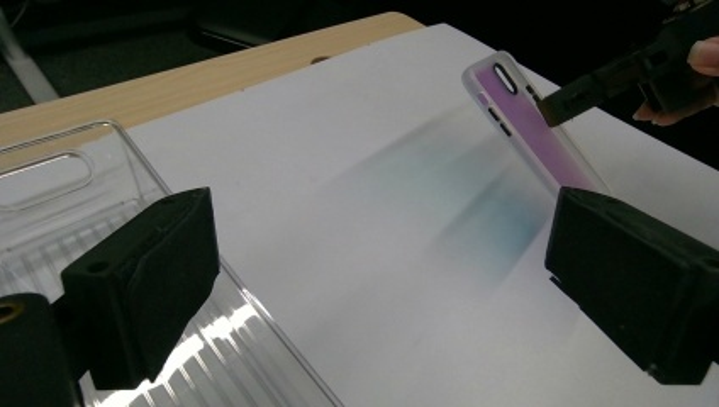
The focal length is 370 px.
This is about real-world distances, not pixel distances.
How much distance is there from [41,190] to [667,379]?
0.356 m

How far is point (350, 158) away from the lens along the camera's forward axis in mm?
357

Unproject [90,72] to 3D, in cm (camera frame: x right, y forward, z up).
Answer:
(-97.3, 132.2, 47.8)

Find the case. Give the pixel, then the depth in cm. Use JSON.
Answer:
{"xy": [535, 134], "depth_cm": 26.2}

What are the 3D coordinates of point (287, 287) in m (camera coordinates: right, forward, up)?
(-0.050, 0.259, -0.059)

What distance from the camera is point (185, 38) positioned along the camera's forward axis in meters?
1.583

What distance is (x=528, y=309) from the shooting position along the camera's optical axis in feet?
0.934

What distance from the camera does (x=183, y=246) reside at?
0.077 meters

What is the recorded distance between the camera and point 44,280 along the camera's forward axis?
22.8 centimetres

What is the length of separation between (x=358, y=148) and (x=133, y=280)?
316 mm

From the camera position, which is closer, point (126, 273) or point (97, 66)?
point (126, 273)

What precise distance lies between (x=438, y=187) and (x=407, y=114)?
11.2 centimetres

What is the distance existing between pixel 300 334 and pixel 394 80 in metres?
0.338

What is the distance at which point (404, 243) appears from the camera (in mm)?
303

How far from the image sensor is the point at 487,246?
0.318 m

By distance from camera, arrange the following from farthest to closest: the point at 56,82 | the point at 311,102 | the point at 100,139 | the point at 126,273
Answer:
the point at 56,82 > the point at 311,102 > the point at 100,139 > the point at 126,273

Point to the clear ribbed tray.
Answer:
[68, 195]

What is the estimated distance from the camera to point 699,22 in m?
0.220

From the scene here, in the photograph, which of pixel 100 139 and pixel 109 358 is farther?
pixel 100 139
